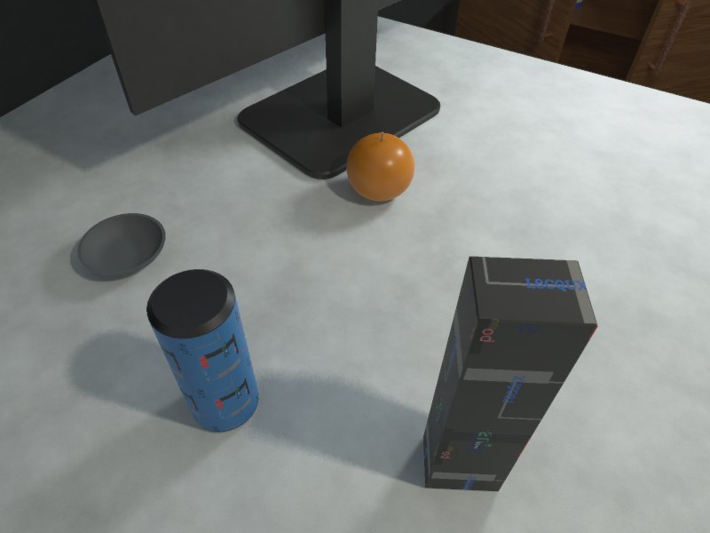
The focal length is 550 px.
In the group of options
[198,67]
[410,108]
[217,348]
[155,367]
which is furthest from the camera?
[410,108]

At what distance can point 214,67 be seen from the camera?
518 mm

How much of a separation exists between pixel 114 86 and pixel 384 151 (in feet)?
1.370

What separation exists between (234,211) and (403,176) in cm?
18.0

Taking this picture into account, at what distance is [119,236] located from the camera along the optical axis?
545mm

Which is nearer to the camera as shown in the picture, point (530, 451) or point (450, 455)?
point (450, 455)

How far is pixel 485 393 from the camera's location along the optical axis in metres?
0.286

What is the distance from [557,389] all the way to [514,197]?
1.164 feet

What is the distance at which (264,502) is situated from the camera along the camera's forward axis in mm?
384

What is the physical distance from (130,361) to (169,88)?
0.803ft

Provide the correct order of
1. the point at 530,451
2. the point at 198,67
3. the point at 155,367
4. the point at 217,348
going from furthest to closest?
the point at 198,67, the point at 155,367, the point at 530,451, the point at 217,348

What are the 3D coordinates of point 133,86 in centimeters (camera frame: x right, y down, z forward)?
(-19.0, -15.4, 47.1)

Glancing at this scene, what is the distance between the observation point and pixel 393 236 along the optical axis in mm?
557

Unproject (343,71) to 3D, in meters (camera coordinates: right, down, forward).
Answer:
(-0.012, -0.216, 0.610)

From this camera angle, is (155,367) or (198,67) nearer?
(155,367)

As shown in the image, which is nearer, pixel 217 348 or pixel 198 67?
pixel 217 348

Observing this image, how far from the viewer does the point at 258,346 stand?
46.8cm

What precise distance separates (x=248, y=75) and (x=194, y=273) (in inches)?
19.35

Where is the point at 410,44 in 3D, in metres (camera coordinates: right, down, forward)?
(0.083, -0.331, 0.822)

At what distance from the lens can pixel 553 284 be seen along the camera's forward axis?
252 millimetres

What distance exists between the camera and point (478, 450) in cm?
34.0

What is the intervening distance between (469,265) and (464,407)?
0.086m

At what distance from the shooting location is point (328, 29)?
58.6 centimetres
